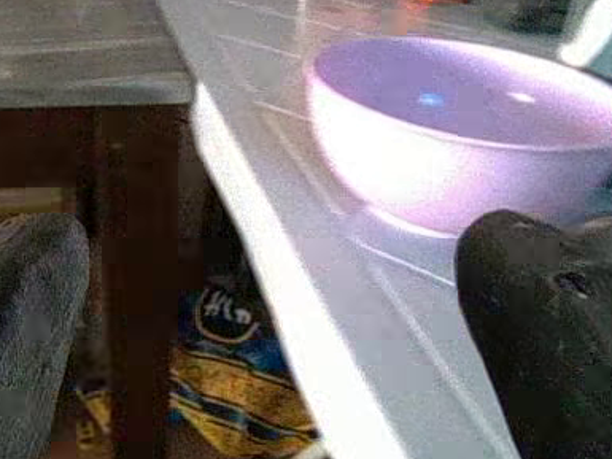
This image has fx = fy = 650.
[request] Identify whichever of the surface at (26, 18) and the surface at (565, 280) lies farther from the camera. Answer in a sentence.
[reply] Checking the surface at (26, 18) against the surface at (565, 280), the farther from the camera turns out to be the surface at (26, 18).
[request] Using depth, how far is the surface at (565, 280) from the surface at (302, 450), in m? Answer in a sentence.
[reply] The direct distance between the surface at (565, 280) and the surface at (302, 450) works out to 0.789 m.
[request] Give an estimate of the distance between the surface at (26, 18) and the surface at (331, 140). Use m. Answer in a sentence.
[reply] The surface at (26, 18) and the surface at (331, 140) are 0.364 m apart.
